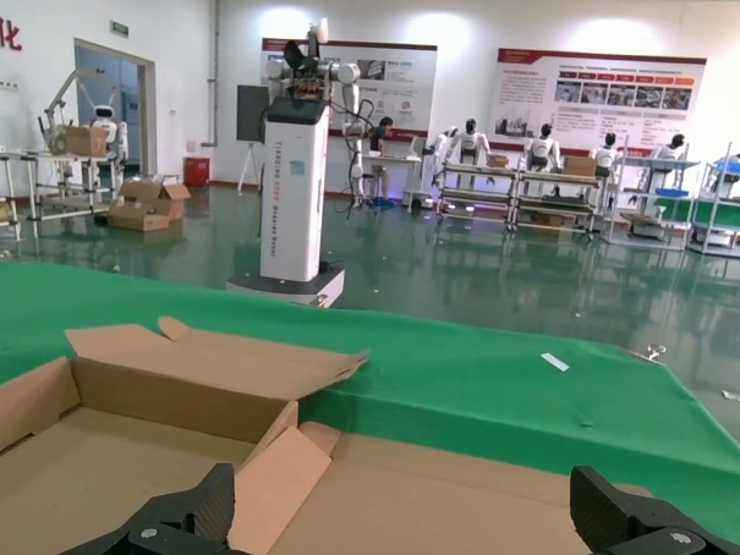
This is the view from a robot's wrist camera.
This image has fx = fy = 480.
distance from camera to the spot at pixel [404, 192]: 652 cm
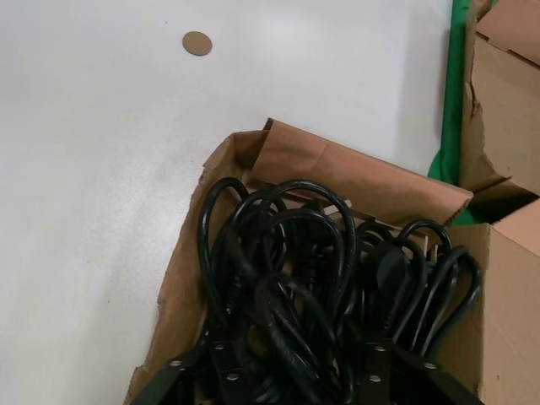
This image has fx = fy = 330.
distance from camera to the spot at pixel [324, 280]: 23 cm
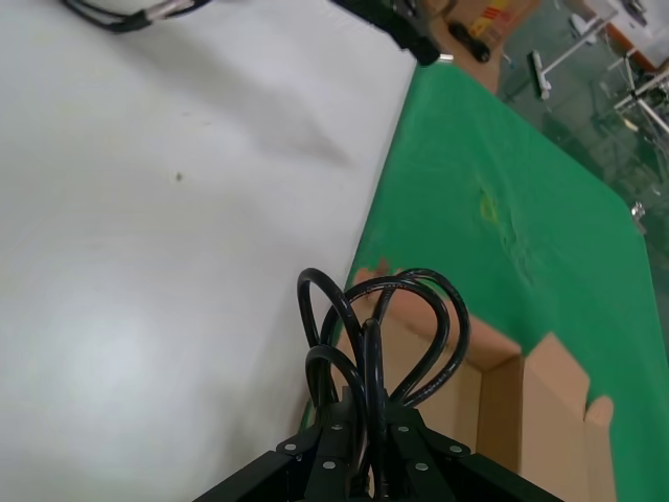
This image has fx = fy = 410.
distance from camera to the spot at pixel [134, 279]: 33 cm
